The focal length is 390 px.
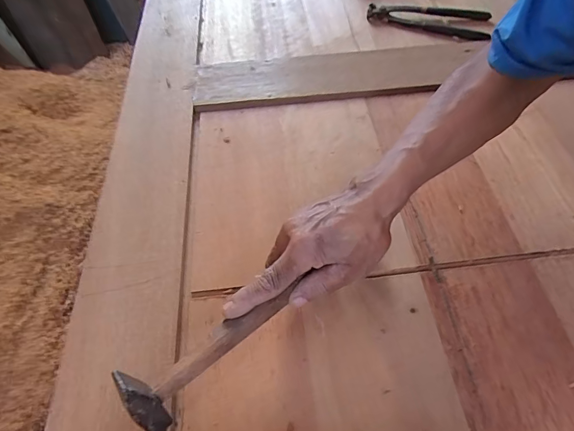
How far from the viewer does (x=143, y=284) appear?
1.329ft

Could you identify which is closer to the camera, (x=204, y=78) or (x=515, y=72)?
(x=515, y=72)

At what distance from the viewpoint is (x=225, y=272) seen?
421mm

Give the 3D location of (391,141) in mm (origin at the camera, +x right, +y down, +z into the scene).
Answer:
(144, -103, 527)

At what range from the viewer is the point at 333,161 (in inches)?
19.98

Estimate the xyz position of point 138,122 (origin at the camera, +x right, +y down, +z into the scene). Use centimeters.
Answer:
(-20.6, -13.0, 54.6)

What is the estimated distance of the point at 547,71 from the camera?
1.105 feet

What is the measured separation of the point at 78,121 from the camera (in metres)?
0.707

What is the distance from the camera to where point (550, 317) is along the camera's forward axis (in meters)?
0.370

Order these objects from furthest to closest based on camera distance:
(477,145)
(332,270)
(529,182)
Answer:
1. (529,182)
2. (477,145)
3. (332,270)

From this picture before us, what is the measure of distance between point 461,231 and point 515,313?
102 mm

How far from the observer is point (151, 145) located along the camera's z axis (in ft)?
1.728

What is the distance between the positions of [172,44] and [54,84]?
0.236 metres

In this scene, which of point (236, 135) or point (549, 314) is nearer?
point (549, 314)

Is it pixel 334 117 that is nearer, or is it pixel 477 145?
pixel 477 145

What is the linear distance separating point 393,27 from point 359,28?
0.061m

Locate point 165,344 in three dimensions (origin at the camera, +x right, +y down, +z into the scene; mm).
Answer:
(-115, 122, 369)

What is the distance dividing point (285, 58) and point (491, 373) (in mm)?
540

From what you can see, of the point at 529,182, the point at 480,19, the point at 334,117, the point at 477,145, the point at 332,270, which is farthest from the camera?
the point at 480,19

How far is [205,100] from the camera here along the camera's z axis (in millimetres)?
578

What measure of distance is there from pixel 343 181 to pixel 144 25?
48.0 centimetres

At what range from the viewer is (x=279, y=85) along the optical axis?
23.25 inches

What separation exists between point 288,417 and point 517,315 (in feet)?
0.793
